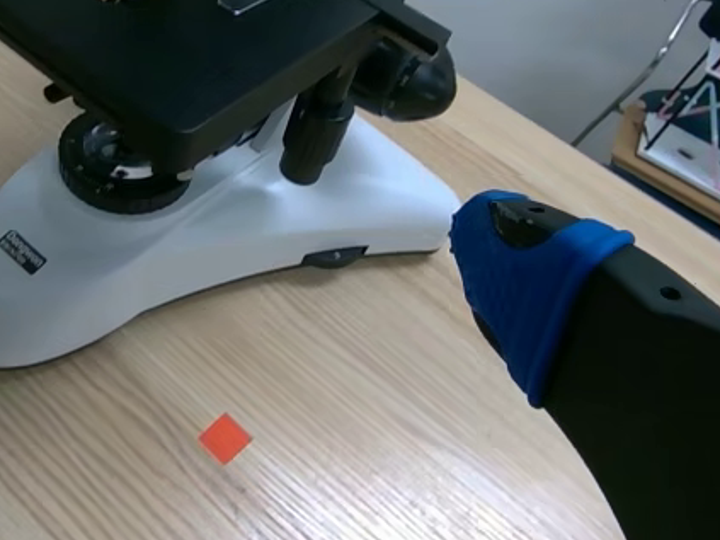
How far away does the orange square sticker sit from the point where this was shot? approx. 32.5 cm
